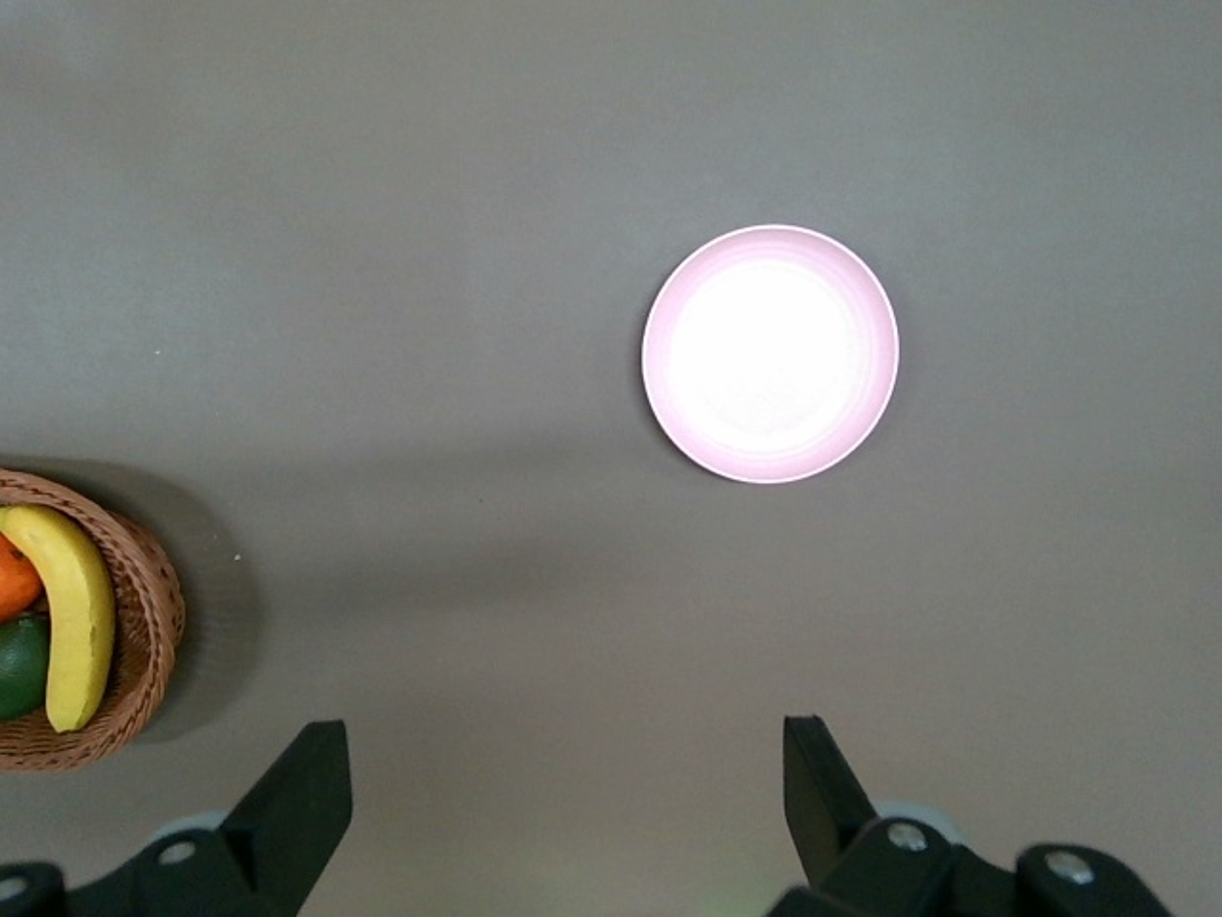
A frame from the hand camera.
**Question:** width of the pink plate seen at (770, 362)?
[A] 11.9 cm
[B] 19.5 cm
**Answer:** B

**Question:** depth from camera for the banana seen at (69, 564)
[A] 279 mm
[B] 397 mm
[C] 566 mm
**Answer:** C

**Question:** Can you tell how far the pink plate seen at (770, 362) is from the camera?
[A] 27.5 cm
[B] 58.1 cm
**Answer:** B

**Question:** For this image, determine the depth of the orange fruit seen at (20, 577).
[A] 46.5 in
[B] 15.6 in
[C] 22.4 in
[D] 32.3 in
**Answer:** C

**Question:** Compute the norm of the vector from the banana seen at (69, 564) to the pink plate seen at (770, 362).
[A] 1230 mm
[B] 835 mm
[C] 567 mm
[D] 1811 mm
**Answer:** C

